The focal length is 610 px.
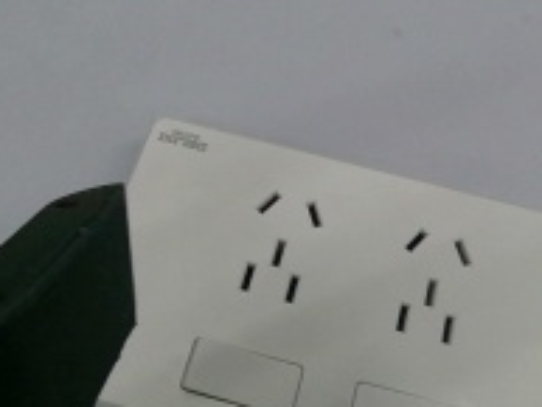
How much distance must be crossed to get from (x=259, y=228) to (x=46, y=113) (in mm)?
95

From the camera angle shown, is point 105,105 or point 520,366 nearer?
point 520,366

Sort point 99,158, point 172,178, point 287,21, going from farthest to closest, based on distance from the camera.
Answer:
point 287,21, point 99,158, point 172,178

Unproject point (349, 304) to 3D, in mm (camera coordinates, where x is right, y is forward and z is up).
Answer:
(22, 166, -28)

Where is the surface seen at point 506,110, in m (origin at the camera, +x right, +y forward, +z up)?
(0.087, 0.221, 0.034)

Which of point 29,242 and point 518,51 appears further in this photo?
point 518,51

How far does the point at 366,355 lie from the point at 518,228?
60 mm

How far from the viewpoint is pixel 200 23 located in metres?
0.236

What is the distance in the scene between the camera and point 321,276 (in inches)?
6.70

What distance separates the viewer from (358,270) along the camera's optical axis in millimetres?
171

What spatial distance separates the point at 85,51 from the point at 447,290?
156mm

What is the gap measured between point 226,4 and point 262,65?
32 mm

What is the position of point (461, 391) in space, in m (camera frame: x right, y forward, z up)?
(0.050, 0.156, -0.050)

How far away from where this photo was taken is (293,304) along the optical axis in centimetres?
16.7

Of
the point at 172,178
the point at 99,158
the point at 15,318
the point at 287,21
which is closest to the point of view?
the point at 15,318

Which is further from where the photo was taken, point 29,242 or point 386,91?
point 386,91

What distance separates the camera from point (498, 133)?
217mm

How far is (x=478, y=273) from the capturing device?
0.170 m

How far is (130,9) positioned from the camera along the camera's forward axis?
0.239 metres

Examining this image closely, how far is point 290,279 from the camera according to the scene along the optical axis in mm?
170

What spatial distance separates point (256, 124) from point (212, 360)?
0.091m

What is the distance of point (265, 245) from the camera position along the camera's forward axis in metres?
0.174

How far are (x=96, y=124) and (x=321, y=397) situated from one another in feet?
0.406
